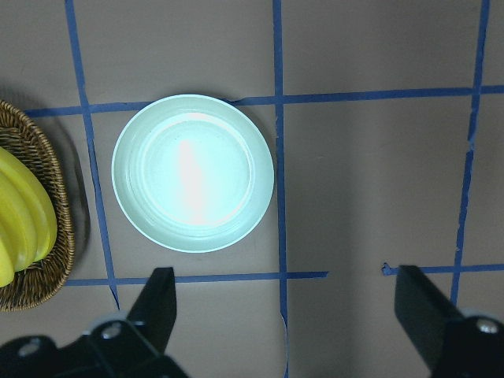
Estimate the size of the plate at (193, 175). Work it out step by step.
Actual size ≈ 19.7 cm
Edges: (112, 173), (273, 173)
Size in the image = 273 - 112 = 161 px
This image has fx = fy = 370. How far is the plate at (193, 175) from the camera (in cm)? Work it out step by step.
Depth = focal length · actual size / size in the image = 370 · 19.7 / 161 = 45.3 cm
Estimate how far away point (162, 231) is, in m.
0.478
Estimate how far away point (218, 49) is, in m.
0.433
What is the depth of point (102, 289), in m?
0.519
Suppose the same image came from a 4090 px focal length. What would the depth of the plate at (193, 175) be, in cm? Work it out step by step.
Depth = focal length · actual size / size in the image = 4090 · 19.7 / 161 = 500.5 cm
